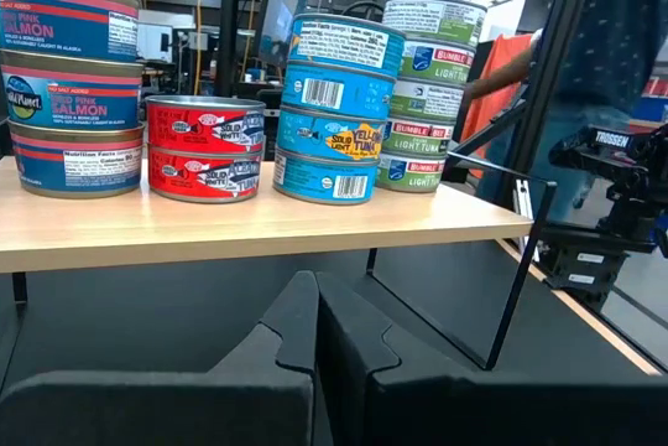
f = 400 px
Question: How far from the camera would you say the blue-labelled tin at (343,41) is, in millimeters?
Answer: 270mm

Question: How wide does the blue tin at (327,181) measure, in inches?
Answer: 1.3in

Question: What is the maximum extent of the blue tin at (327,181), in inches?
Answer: 3.1in

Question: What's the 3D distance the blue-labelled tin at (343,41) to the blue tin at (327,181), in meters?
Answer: 0.098m

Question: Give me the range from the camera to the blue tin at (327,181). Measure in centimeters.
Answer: 30.6cm

